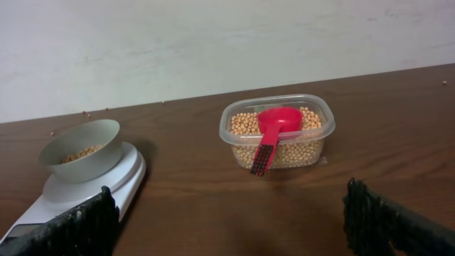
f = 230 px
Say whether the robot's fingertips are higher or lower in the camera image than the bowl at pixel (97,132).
lower
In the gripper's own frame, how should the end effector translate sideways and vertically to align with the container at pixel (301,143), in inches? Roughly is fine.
4 in to the right / 3 in down
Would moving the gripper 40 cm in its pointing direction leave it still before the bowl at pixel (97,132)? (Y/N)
N
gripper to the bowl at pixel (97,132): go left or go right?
left
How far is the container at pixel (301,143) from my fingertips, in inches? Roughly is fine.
approx. 9 in
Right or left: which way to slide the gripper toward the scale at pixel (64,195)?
left
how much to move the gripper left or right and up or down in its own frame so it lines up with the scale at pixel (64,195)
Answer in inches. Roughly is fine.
9 in to the left / 6 in down
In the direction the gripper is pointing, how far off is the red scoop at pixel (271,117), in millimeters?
approx. 253 mm
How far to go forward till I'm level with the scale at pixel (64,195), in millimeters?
approx. 178 mm
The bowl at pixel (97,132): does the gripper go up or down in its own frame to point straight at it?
down
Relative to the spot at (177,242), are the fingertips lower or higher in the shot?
higher
